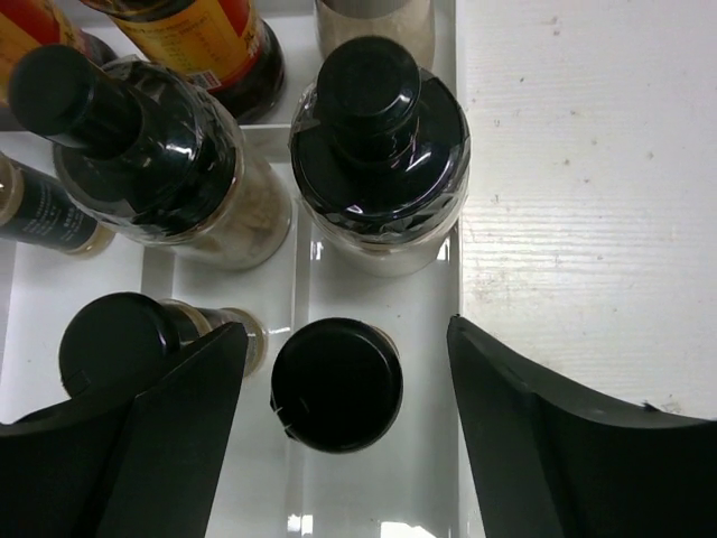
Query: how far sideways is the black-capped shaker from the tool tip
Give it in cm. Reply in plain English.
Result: The arm's lateral step to align the jaws with the black-capped shaker is 0.3 cm left.
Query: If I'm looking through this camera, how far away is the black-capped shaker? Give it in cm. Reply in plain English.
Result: The photo places the black-capped shaker at a depth of 13.4 cm.
